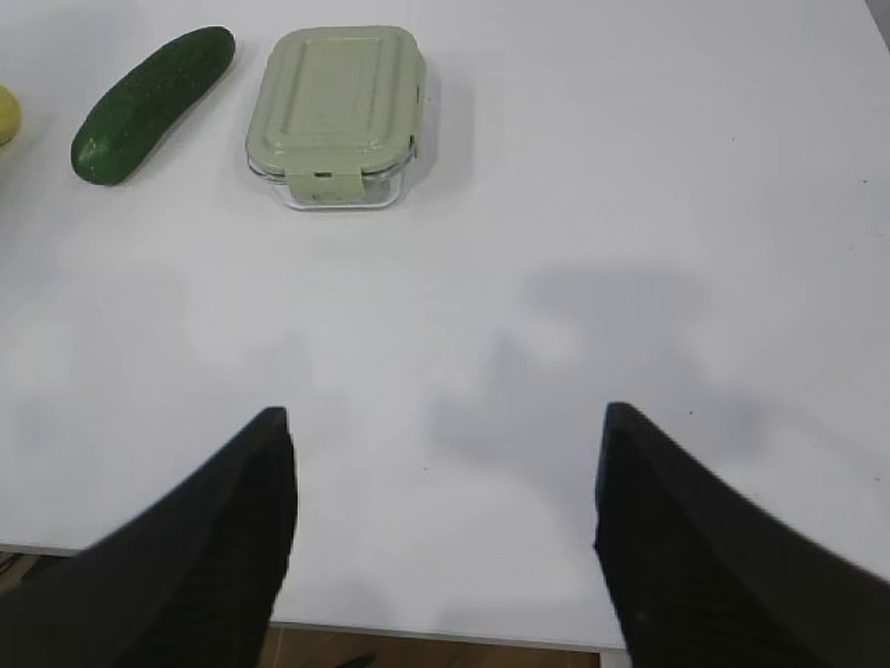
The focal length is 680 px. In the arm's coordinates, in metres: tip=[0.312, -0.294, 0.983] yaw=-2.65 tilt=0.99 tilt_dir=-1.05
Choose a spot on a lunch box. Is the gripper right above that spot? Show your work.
Lunch box: at (335, 113)
Going straight down, the gripper lands at: (458, 628)
Error right in the image ≈ -0.068 m
Error up in the image ≈ 0.287 m
Image right, in the arm's axes = (cos(yaw), sin(yaw)) = (cos(-2.65), sin(-2.65)) = (-0.882, -0.472)
Image up, in the arm's axes = (-sin(yaw), cos(yaw)) = (0.472, -0.882)
Move = error right * image right + error up * image up = -0.068 * (-0.882, -0.472) + 0.287 * (0.472, -0.882) = (0.195, -0.221) m
Goal = tip + move = (0.312, -0.294) + (0.195, -0.221) = (0.507, -0.515) m
Length of the move = sqrt(0.195^2 + (-0.221)^2) = 0.295 m
Lined up (within 0.02 m)? 0.295 >= 0.02, so no
